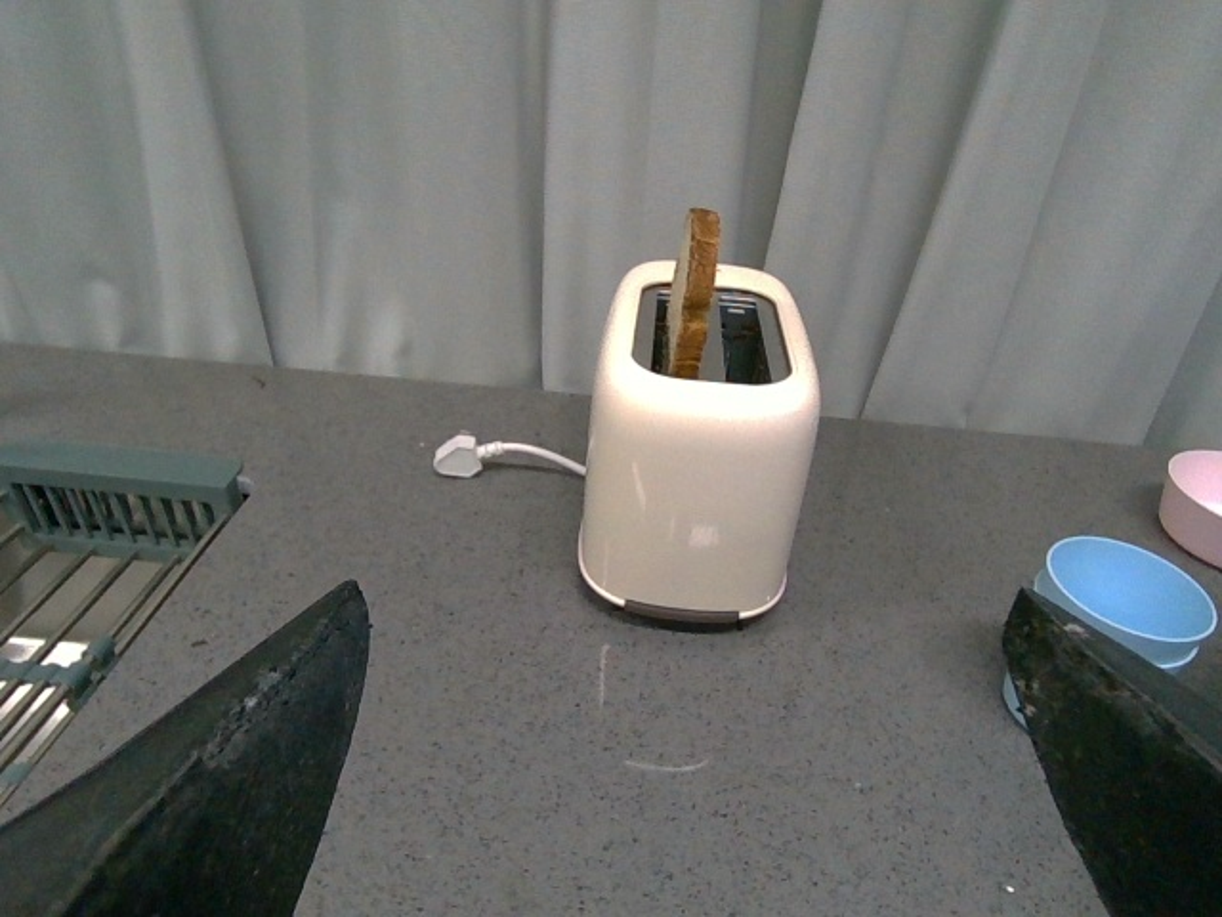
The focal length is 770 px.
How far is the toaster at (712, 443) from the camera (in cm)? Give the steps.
Physical span ≈ 12.4 cm
Edges: (590, 431), (812, 454)
Apparent span = √((812 − 590)² + (454 − 431)²) = 223 px
Depth = focal length × physical span ÷ apparent span = 770 × 12.4 ÷ 223 = 42.8 cm
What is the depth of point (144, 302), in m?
0.745
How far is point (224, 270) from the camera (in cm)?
69.6
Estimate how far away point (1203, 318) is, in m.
0.656
